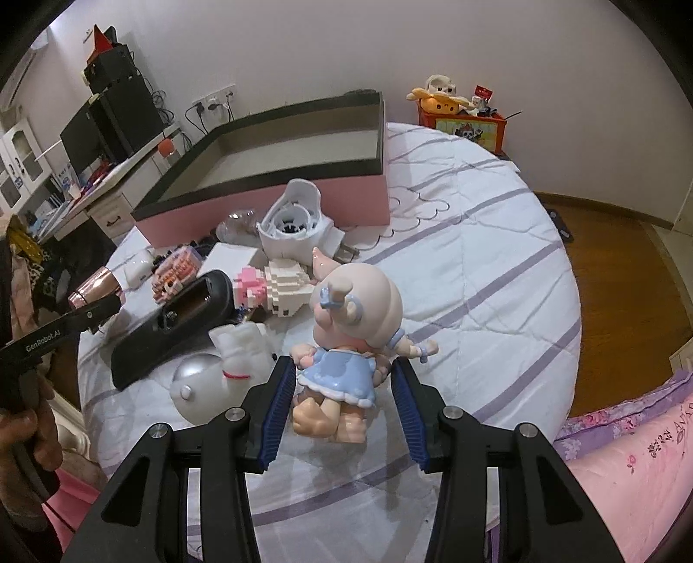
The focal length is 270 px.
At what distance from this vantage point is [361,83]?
0.84 metres

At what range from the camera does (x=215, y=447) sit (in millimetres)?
59

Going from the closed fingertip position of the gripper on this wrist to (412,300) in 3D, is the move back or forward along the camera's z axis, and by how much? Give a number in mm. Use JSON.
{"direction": "forward", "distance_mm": 35}

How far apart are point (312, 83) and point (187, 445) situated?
1.23 meters

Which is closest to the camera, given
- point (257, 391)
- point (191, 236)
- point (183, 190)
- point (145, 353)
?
point (257, 391)

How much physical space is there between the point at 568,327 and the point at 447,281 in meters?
0.10

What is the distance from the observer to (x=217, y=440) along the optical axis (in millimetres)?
62

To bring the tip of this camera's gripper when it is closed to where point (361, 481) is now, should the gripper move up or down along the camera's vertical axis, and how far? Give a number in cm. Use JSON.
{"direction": "down", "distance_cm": 5.5}

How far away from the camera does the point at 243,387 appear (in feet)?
0.39

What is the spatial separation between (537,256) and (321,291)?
0.17 m

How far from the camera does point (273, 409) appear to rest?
0.08 metres

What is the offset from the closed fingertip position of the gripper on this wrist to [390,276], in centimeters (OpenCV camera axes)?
(3.2, -5.0, 4.9)

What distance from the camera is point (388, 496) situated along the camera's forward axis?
0.10 metres

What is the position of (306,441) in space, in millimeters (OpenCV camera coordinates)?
(-18, 76, 125)

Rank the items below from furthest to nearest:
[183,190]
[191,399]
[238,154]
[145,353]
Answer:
[238,154]
[183,190]
[145,353]
[191,399]

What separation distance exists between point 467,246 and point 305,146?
27.3cm

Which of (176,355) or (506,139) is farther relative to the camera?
(506,139)

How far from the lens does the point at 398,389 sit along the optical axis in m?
0.10

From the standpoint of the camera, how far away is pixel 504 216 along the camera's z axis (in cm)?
19.2

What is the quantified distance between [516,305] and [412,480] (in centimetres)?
12.2

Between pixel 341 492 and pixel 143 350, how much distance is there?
17.3 centimetres

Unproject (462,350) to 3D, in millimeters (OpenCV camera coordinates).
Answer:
(69, 31, 139)

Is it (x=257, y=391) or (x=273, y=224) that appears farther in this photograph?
(x=273, y=224)

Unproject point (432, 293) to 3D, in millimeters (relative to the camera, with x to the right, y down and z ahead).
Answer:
(58, -2, 164)

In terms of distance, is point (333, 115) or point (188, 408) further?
point (333, 115)

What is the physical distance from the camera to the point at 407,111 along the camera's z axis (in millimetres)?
932

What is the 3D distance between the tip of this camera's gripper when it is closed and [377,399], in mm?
25
